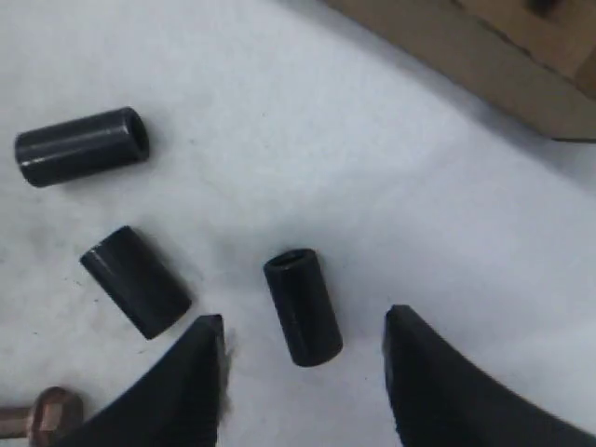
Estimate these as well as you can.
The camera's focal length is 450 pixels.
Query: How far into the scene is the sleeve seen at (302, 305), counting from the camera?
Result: It's 141 millimetres away.
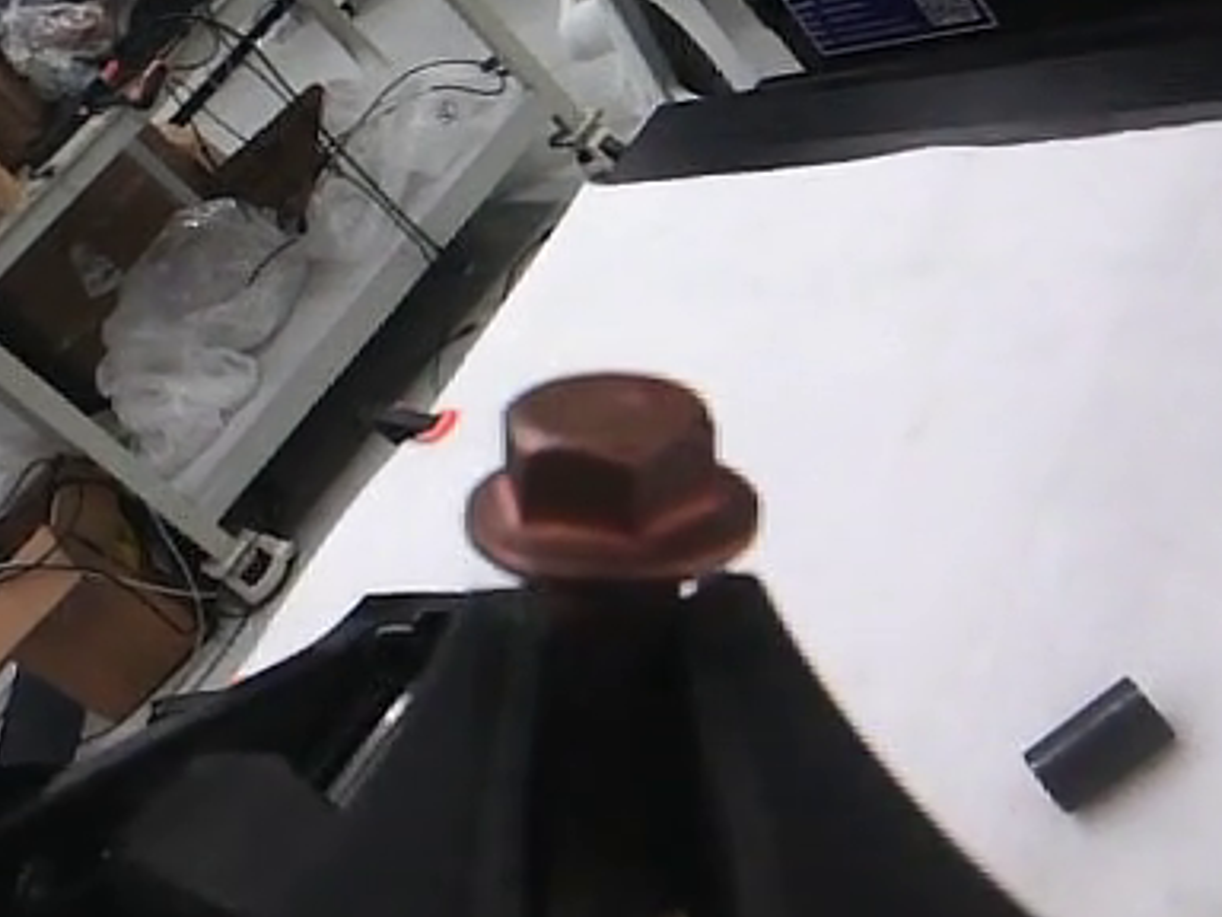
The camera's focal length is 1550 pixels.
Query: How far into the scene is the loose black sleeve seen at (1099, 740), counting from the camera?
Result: It's 393 millimetres away.
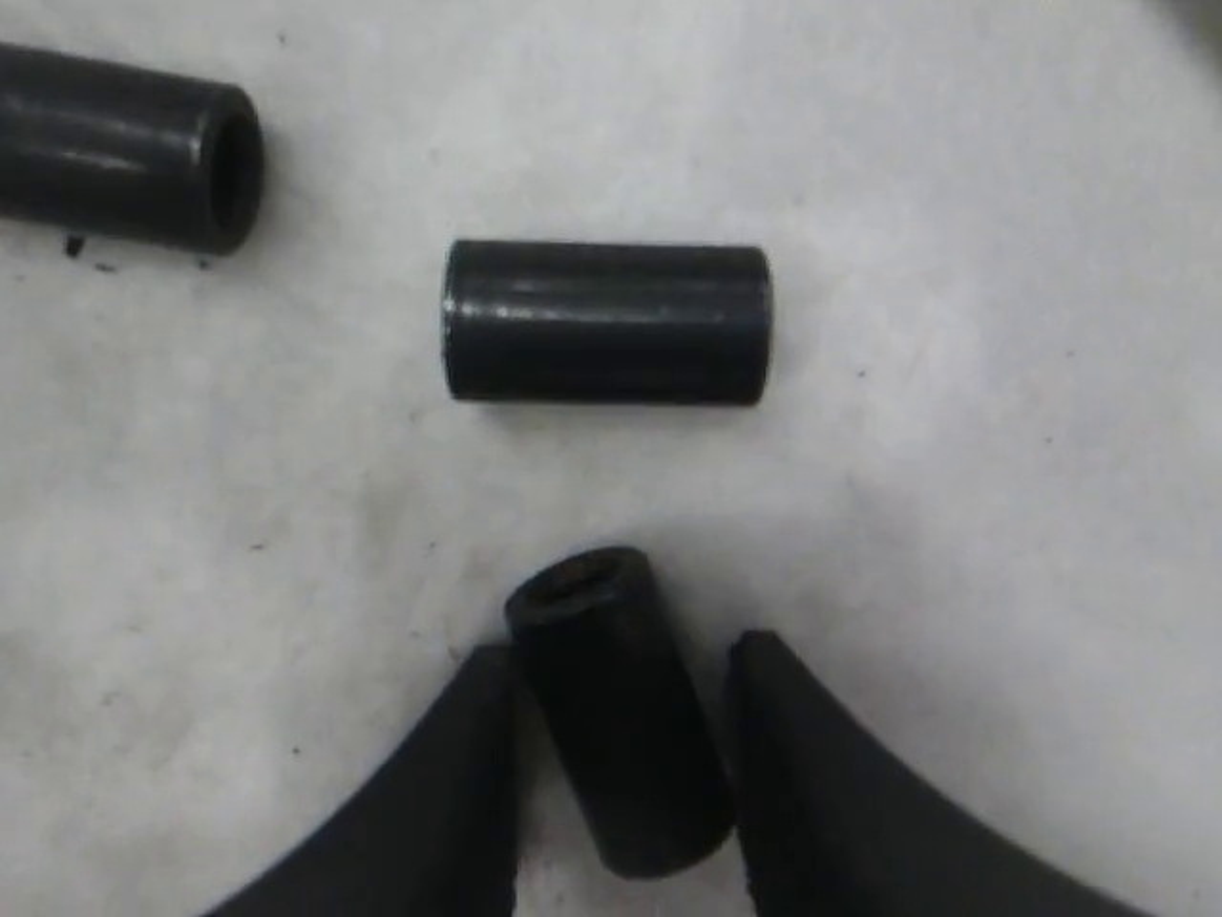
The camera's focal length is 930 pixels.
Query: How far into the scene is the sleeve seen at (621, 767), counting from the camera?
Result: It's 102 millimetres away.
